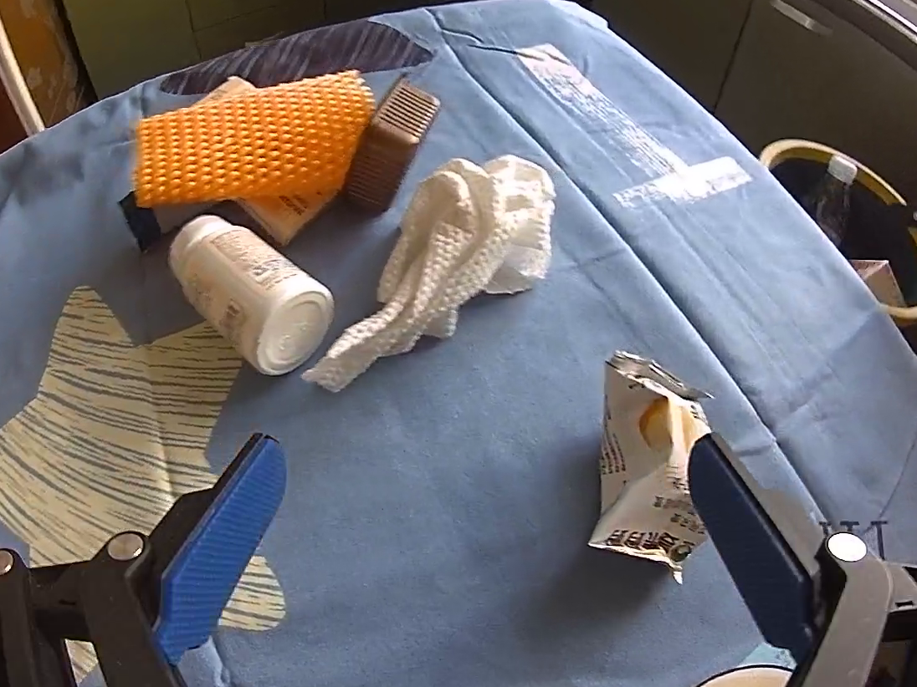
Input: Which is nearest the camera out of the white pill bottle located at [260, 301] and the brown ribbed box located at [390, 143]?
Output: The white pill bottle.
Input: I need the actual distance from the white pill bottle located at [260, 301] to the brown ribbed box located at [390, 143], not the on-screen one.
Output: 0.103 m.
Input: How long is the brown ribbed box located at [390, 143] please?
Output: 0.072 m.
